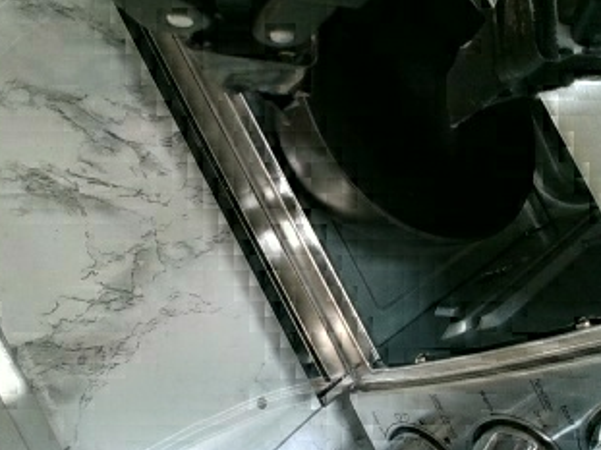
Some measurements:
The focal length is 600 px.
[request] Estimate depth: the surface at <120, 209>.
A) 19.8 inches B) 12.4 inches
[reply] B
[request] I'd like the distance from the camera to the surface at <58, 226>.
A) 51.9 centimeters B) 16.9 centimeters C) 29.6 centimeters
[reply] C
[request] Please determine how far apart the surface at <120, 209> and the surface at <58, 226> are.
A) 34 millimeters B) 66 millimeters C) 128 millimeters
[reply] A
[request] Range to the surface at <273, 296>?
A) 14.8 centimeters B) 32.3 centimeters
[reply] B
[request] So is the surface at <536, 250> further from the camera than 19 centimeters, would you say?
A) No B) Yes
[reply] B
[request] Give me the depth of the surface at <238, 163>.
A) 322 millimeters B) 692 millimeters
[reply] A
